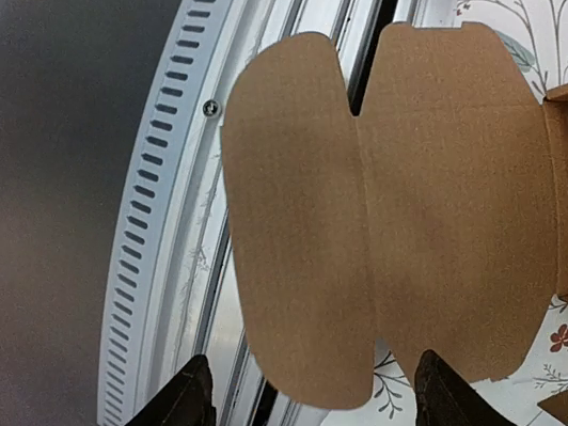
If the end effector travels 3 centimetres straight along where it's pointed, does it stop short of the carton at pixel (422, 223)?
yep
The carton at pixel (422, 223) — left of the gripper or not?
nope
